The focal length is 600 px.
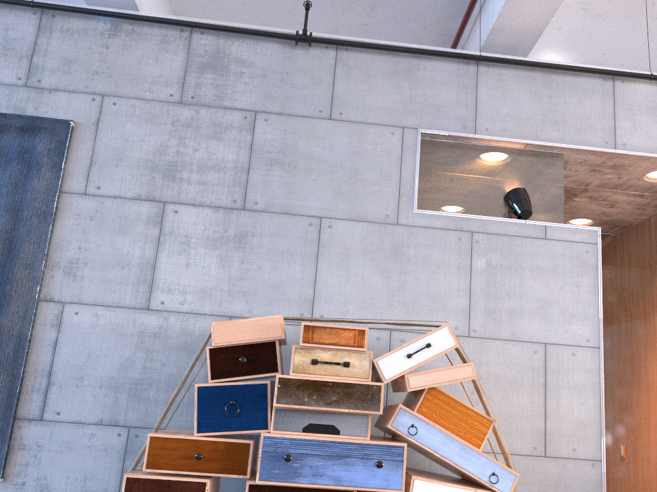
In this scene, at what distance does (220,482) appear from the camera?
127 inches

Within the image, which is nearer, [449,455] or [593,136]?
[449,455]

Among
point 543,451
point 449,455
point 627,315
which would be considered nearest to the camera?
point 449,455

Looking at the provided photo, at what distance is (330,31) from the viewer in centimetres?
520

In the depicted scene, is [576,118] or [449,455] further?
[576,118]

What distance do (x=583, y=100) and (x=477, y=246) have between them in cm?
136

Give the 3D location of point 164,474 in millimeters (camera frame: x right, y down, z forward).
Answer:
(-790, 1108, 2899)

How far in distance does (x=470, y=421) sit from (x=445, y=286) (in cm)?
107

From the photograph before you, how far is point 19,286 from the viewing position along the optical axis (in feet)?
12.0

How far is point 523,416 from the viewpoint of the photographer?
143 inches

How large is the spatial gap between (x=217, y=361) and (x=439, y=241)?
1683 mm

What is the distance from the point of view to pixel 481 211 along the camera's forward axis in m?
4.07

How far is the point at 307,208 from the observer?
390 cm

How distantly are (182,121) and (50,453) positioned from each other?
218 centimetres

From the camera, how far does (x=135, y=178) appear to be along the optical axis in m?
3.91

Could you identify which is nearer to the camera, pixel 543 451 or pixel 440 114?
pixel 543 451

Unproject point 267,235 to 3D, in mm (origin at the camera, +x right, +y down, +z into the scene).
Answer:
(-387, -64, 3849)

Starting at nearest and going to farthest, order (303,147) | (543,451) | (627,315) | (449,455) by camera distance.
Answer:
(449,455), (543,451), (303,147), (627,315)

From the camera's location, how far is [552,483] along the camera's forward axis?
3539 mm

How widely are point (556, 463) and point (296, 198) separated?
2.32m

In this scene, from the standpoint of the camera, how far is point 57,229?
3806 mm

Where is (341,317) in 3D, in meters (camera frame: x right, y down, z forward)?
(0.08, 0.45, 3.74)

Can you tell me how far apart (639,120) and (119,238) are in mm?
3633
